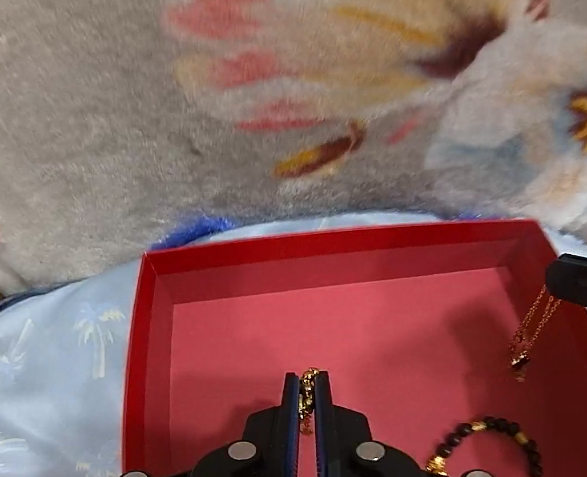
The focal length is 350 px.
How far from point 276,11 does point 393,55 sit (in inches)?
2.32

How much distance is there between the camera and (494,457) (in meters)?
0.137

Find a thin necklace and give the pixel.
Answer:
(531,334)

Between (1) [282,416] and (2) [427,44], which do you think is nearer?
(1) [282,416]

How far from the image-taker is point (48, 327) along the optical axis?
210mm

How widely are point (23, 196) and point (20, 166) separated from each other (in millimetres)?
24

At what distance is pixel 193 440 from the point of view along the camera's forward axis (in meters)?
0.152

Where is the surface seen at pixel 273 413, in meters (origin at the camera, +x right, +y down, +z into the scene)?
(-0.006, 0.048, 0.088)

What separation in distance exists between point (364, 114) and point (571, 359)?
0.613 feet

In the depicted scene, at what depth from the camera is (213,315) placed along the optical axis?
0.203 meters

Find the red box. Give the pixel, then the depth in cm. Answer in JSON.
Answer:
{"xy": [328, 245], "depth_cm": 19.0}

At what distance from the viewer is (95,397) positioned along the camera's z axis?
174mm

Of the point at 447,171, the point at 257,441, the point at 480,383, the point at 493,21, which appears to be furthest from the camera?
the point at 447,171

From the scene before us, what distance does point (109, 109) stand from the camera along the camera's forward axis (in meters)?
0.163

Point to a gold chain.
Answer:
[308,397]

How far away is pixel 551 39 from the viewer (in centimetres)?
13.2

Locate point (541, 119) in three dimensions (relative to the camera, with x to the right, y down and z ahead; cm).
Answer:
(15.1, -8.1, 17.1)

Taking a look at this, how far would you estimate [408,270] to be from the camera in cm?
21.3

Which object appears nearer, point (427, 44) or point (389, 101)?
point (427, 44)

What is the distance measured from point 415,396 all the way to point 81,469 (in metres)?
0.198
